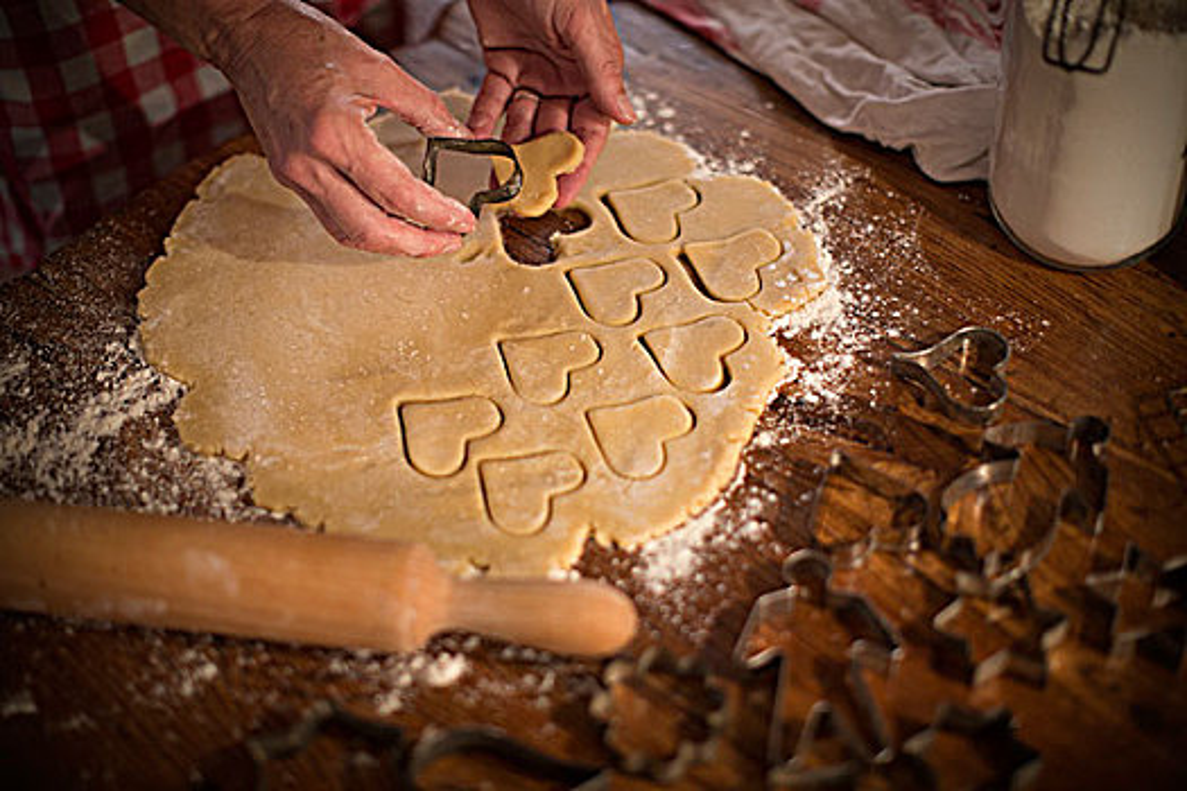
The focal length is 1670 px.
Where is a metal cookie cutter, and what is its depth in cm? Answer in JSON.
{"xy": [968, 358], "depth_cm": 80.8}
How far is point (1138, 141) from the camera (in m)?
0.754
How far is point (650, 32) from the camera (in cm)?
103.9
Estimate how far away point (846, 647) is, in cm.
68.6
